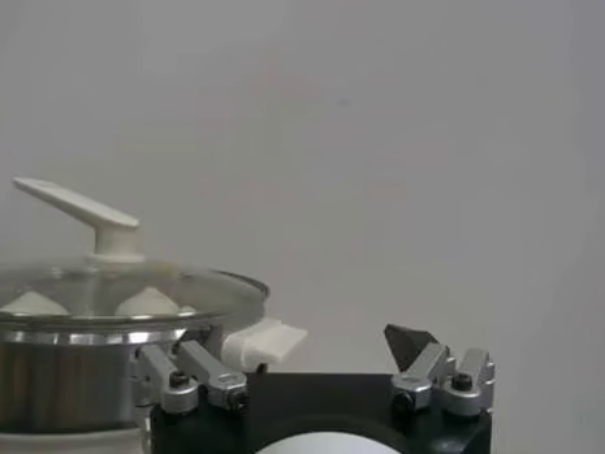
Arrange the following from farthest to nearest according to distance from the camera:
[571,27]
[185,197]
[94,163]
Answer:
1. [94,163]
2. [185,197]
3. [571,27]

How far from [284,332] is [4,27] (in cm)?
91.0

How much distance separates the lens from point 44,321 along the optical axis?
0.873ft

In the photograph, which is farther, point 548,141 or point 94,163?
point 94,163

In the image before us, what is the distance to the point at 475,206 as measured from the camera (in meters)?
0.558

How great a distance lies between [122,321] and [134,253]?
4.96 inches

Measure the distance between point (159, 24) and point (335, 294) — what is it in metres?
0.539

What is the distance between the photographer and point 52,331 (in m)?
0.267

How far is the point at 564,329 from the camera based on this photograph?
53.3 centimetres

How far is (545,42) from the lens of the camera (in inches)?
20.99

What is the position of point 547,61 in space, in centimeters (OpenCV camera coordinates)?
(29.9, -20.2, 53.3)

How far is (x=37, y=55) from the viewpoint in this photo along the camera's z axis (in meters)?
0.815

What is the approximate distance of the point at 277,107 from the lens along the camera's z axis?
644 millimetres

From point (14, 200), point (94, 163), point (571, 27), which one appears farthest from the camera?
point (14, 200)

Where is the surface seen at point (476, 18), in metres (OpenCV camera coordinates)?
(0.224, -0.268, 0.557)

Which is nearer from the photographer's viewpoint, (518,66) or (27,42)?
(518,66)

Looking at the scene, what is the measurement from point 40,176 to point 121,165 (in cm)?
20.2

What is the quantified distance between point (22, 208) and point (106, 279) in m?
0.630

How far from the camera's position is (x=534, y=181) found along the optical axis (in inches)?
21.19

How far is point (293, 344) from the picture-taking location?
34.8 centimetres

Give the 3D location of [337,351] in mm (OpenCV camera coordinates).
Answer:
(50, 181, 618)

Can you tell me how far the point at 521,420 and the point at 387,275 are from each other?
24.7 cm
